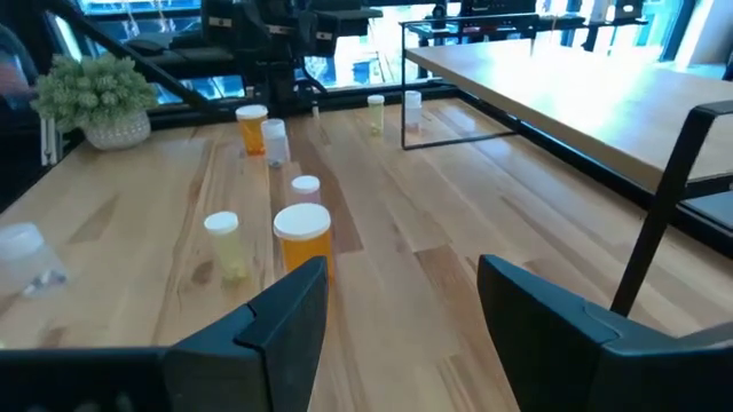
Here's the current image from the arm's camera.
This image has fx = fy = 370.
With the gripper not moving, is it right or left that the pale yellow bottle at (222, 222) must go in the image to align with it? Answer: right
Gripper to the right of the white cap at (301, 223)? Answer: yes
moving the gripper 30 cm forward: do the fingertips end up past the pale yellow bottle? Answer: yes
